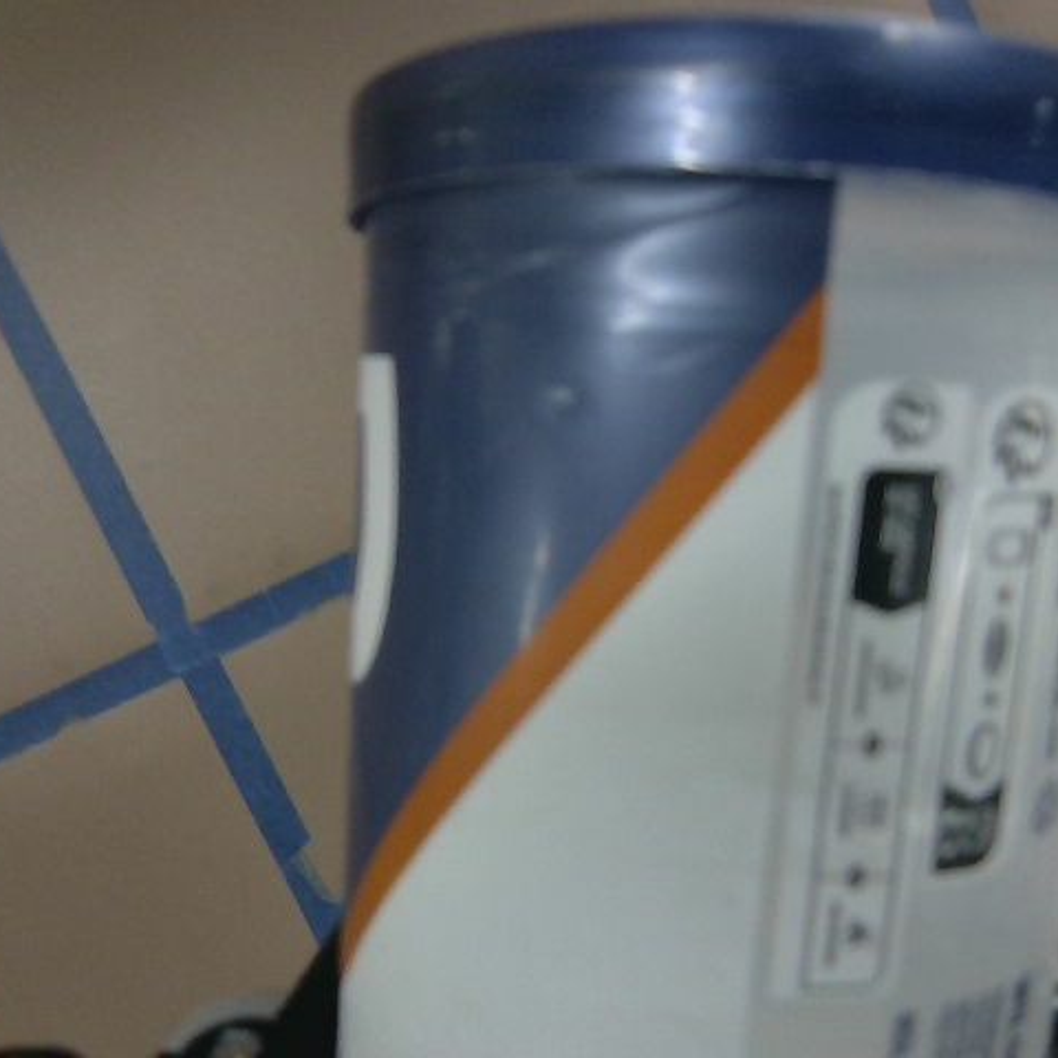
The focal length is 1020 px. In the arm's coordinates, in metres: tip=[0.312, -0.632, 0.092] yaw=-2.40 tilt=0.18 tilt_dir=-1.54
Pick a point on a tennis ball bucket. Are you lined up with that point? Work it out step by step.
Tennis ball bucket: pixel (748, 384)
Going straight down, the gripper lands at: (582, 777)
Gap right in the picture: about -0.007 m (measured in the arm's xy plane; from this camera angle, the point appears right of the landing spot)
Gap up in the picture: about 0.066 m
Picture right, in the arm's axes = (cos(yaw), sin(yaw)) = (cos(-2.40), sin(-2.40)) = (-0.737, -0.675)
Picture up, in the arm's axes = (-sin(yaw), cos(yaw)) = (0.675, -0.737)
Move = gap right * picture right + gap up * picture up = -0.007 * (-0.737, -0.675) + 0.066 * (0.675, -0.737) = (0.050, -0.044) m
Target = tip + move = (0.312, -0.632) + (0.050, -0.044) = (0.362, -0.676) m
Length of the move = sqrt(0.050^2 + (-0.044)^2) = 0.067 m
Lined up (within 0.02 m)? 0.067 >= 0.02, so no
